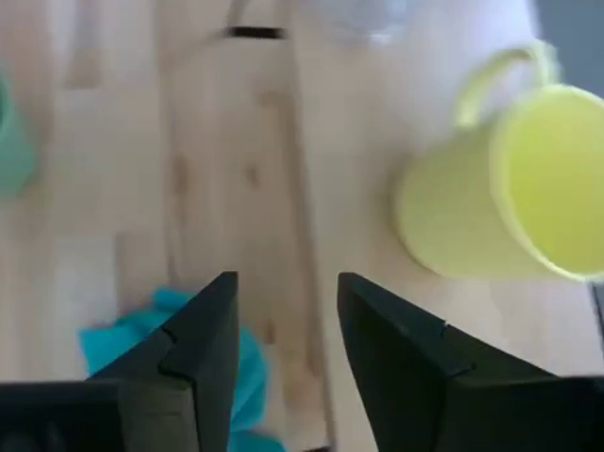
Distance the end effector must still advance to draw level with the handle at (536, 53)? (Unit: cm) 12 cm
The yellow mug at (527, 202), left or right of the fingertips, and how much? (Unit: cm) right: 13 cm
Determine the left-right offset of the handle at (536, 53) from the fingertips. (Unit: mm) right: 122 mm
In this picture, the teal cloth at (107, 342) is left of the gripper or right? left
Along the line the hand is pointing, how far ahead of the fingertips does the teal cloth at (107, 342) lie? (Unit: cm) 17 cm
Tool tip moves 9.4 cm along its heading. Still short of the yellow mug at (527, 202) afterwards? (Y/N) Y
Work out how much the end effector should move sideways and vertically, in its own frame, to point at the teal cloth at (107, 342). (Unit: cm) left: 12 cm / down: 14 cm
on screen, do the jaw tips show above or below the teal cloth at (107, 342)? above
